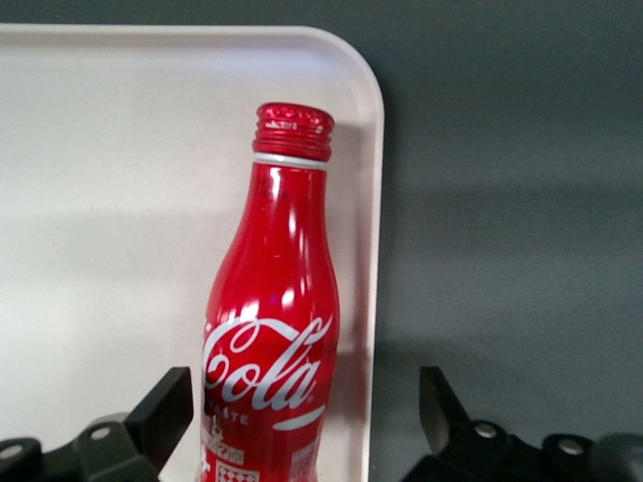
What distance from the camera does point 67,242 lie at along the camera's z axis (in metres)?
0.180

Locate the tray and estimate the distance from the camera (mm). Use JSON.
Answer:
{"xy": [121, 200], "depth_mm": 176}

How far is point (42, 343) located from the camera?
0.620 ft

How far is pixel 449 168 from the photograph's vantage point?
170 mm

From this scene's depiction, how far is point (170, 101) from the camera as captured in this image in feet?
0.552

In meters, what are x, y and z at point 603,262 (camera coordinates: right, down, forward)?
(0.126, 0.010, 0.174)

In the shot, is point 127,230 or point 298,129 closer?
point 298,129

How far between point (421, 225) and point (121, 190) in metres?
0.137

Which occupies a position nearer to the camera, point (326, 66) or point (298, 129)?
point (298, 129)

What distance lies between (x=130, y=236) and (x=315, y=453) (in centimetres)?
12.5

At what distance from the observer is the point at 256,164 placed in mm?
137

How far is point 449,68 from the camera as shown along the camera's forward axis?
0.163 m

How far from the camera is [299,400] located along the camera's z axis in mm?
136

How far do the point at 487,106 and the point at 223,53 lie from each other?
4.54 inches

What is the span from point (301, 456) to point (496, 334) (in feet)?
0.340

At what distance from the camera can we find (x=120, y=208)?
0.177 m

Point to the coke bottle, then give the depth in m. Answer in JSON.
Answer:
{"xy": [273, 331], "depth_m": 0.129}

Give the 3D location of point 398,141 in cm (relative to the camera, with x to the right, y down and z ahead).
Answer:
(3.1, -4.4, 16.9)

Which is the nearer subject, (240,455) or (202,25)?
(240,455)
